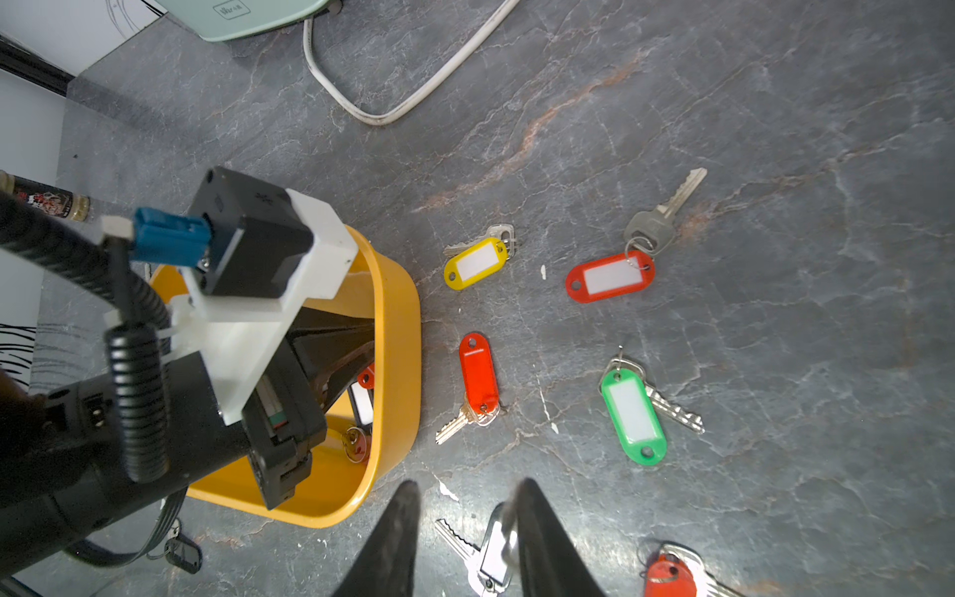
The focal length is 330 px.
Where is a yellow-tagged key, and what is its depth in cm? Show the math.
Pixel: (482, 259)
Edge pixels: (445, 280), (506, 247)
Apparent size = sqrt((506 - 445)**2 + (280 - 247)**2) = 69 px
Real size ~ 4.9 cm
Depth = focal length * real size / apparent size = 330 * 4.9 / 69 = 23.4 cm
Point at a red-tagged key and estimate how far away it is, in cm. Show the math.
Pixel: (605, 278)
Edge pixels: (605, 258), (615, 296)
Apparent size = sqrt((615 - 605)**2 + (296 - 258)**2) = 39 px
Real size ~ 2.2 cm
Depth = focal length * real size / apparent size = 330 * 2.2 / 39 = 18.6 cm
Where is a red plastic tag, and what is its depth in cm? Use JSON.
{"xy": [475, 349], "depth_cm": 22.5}
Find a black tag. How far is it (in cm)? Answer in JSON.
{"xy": [184, 554], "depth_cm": 31.7}
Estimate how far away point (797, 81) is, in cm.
17.4
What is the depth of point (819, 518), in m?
0.15
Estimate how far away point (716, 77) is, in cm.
18.9
